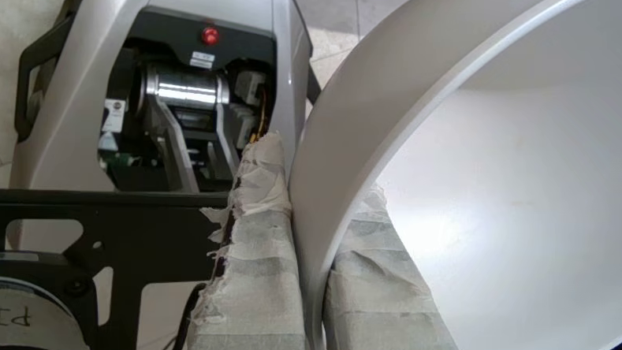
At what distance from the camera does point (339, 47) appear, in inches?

51.2 inches

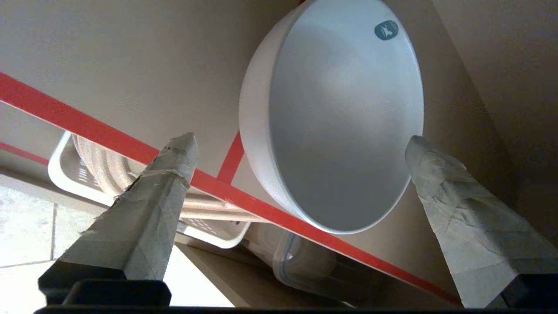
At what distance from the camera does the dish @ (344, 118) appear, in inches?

7.0 inches

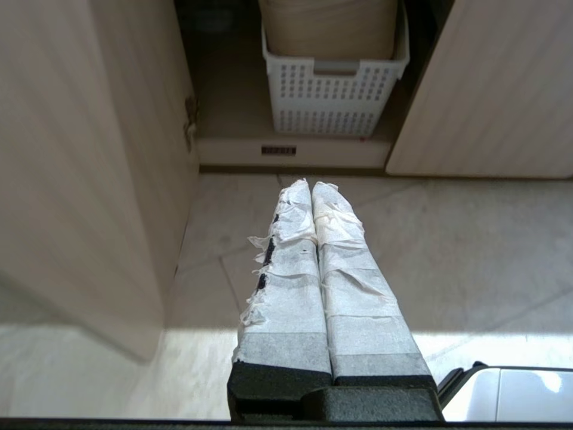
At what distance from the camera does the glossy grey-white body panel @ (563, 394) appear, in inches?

16.6 inches

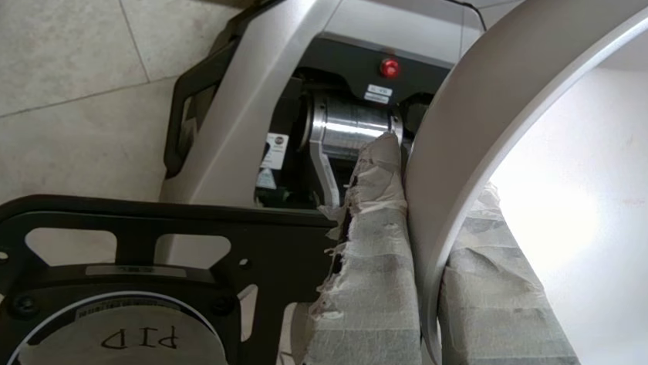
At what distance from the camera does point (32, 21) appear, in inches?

33.0 inches

